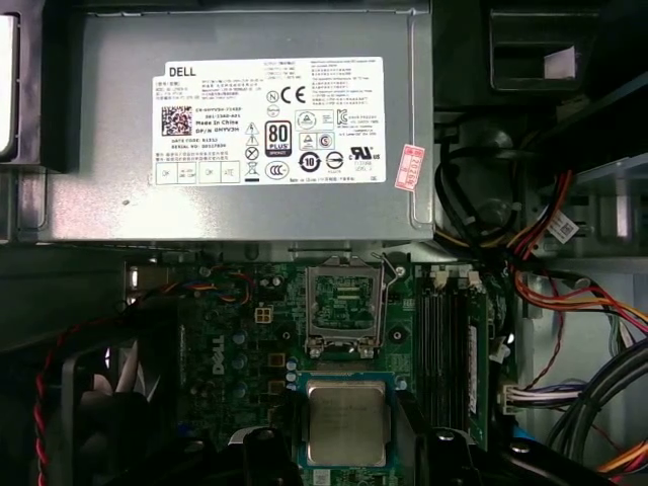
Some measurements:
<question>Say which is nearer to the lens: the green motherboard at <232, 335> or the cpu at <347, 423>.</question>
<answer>The cpu is closer.</answer>
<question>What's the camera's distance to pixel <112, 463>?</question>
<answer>I'd estimate 0.158 metres.</answer>
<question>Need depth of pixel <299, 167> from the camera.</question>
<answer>That's 0.132 metres.</answer>
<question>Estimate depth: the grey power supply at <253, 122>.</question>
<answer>About 0.133 metres.</answer>
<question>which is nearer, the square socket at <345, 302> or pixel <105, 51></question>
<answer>I'd say pixel <105, 51>.</answer>
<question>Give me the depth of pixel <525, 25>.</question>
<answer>That's 0.134 metres.</answer>
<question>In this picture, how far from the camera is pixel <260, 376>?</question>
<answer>It's roughly 0.270 metres from the lens.</answer>
